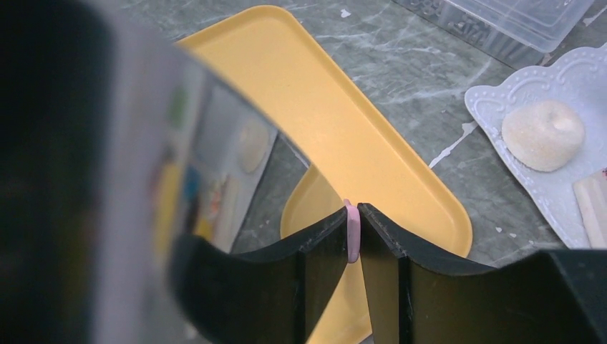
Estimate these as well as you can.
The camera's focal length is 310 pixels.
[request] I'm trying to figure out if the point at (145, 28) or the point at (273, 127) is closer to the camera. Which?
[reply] The point at (273, 127).
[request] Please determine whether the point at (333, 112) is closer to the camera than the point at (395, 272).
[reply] No.
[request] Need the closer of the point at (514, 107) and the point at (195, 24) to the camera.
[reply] The point at (514, 107).
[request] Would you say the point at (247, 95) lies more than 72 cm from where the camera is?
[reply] No.
